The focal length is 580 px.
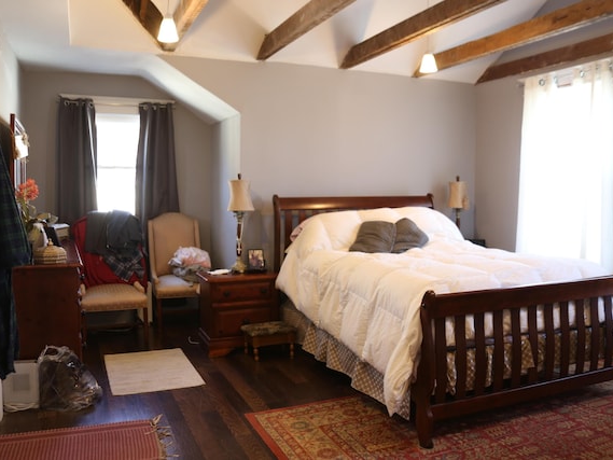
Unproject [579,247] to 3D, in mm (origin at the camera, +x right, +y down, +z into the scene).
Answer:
(2202, 139, 4698)

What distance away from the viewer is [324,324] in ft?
12.7

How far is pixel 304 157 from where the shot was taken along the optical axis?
5.10 metres

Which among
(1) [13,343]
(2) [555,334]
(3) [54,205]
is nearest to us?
(1) [13,343]

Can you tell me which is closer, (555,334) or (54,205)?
(555,334)

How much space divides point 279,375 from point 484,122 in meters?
3.35

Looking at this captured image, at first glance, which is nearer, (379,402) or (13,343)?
(13,343)

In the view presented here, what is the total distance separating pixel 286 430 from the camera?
3105 millimetres

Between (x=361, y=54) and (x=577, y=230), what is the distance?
229 centimetres

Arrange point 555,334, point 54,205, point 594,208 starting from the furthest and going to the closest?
point 54,205, point 594,208, point 555,334

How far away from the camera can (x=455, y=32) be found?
524cm

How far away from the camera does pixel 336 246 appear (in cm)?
451

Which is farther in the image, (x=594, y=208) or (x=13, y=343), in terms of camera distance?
(x=594, y=208)

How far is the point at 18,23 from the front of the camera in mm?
3895

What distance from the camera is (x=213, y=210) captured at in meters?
5.83

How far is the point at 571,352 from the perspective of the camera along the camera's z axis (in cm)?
344

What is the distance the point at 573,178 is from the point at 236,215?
2.76 m

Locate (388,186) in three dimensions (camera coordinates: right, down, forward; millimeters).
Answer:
(774, -407, 5490)

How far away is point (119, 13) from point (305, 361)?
2.93m

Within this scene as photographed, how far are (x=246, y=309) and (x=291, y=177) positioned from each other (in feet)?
4.09

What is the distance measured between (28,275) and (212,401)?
1339mm

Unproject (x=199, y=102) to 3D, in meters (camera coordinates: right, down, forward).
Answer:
(-0.97, -1.16, 5.28)

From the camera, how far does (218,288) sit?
4447 millimetres
